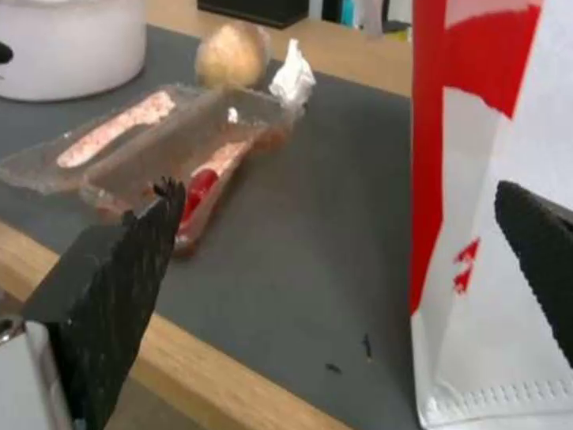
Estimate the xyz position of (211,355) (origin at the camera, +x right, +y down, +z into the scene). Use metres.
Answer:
(-0.046, 0.065, 0.245)

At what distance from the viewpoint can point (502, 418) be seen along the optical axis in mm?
188

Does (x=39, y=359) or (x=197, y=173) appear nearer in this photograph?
(x=39, y=359)

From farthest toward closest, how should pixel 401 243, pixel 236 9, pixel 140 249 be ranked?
pixel 236 9 → pixel 401 243 → pixel 140 249

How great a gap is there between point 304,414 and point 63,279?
166 millimetres

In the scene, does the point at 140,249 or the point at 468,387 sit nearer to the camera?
the point at 140,249

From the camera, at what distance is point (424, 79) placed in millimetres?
201

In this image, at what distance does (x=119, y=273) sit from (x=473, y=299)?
156 mm

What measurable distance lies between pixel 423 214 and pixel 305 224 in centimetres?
13.4

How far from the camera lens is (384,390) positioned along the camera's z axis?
230 millimetres

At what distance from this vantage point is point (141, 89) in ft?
1.628

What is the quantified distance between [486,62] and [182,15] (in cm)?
71.0

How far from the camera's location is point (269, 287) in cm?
28.2

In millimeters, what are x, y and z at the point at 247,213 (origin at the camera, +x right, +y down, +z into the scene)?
(-33, -1, 338)

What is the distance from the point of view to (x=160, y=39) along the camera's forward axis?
24.97 inches

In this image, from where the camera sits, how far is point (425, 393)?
0.213 metres

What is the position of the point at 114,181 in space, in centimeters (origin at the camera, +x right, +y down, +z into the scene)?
(-13.9, -2.0, 31.9)

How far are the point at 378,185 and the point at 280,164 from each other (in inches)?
3.93

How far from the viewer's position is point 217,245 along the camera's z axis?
310 mm

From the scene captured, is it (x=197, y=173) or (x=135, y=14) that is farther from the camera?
(x=135, y=14)

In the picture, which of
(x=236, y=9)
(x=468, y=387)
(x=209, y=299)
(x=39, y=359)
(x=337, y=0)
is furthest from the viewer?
(x=337, y=0)

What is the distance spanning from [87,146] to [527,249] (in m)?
0.370

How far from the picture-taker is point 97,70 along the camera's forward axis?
1.488 ft
